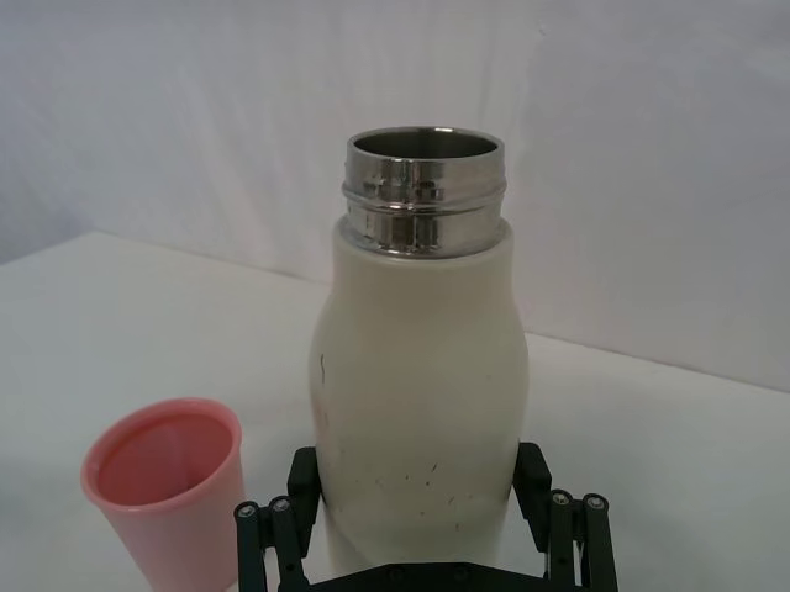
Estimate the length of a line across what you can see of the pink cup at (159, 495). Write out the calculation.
Actual size ~ 6.5 cm
Endpoints: (87, 495), (243, 495)
Apparent size = 243 - 87 = 156 px
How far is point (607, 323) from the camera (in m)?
0.41
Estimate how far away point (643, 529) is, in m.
0.27
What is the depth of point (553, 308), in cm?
42.6
